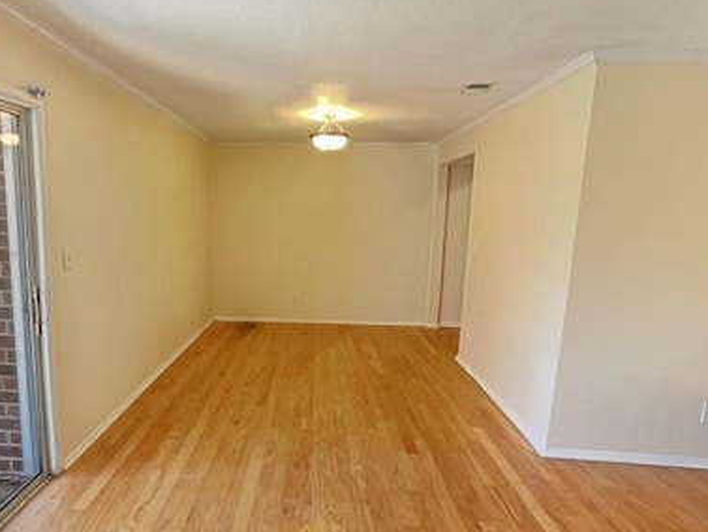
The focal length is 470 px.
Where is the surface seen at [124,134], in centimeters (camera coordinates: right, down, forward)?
(-159, -89, 303)

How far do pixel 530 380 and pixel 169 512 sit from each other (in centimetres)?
236

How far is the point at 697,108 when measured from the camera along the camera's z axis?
2.79 meters

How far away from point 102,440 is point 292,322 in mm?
3395

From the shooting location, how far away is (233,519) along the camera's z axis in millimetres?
2059

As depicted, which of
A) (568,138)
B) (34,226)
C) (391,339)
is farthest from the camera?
(391,339)

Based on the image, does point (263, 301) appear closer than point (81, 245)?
No

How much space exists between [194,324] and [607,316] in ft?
12.5

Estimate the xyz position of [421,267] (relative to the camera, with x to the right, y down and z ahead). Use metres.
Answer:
(0.75, 0.05, 6.09)

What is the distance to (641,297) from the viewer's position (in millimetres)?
2899

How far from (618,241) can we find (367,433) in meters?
1.82

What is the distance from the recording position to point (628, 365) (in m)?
2.96

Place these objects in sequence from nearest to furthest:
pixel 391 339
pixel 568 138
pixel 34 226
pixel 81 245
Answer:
pixel 34 226, pixel 81 245, pixel 568 138, pixel 391 339

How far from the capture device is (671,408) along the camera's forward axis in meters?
2.99

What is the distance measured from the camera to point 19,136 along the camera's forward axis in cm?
202

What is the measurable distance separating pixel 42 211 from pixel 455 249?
15.7 feet

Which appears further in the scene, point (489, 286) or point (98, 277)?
point (489, 286)

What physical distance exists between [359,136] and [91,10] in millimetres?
3717

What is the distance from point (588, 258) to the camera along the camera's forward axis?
2848 mm

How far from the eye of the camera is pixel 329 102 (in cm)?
367

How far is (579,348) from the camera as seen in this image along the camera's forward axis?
2926mm

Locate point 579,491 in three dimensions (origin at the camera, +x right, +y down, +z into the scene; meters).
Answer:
(1.14, 1.19, 2.63)

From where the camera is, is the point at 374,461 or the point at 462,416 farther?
the point at 462,416
